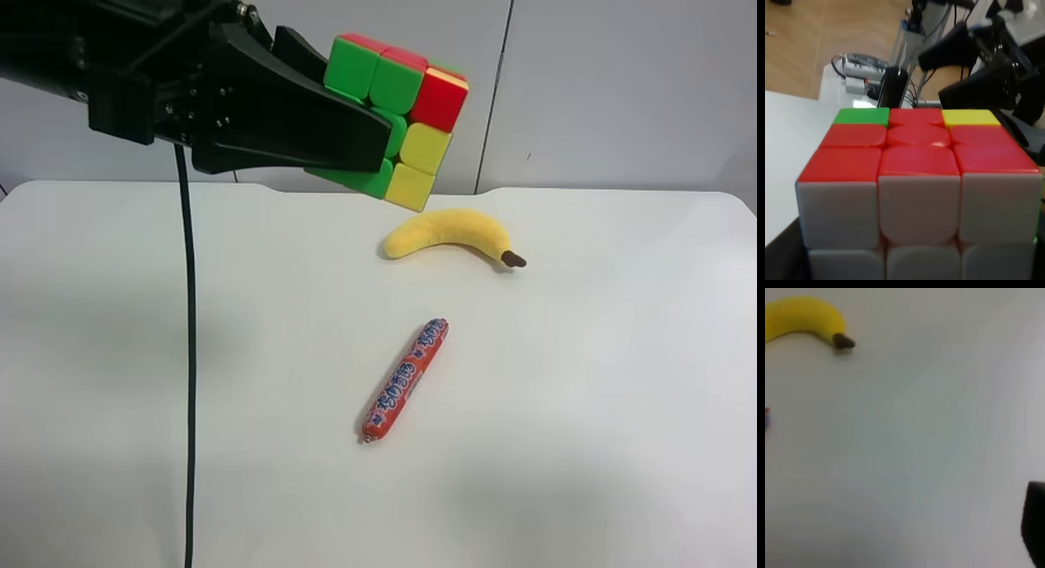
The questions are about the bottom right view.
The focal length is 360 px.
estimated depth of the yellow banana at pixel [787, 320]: 0.54m
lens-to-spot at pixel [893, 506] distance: 0.38m
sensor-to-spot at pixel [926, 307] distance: 0.56m
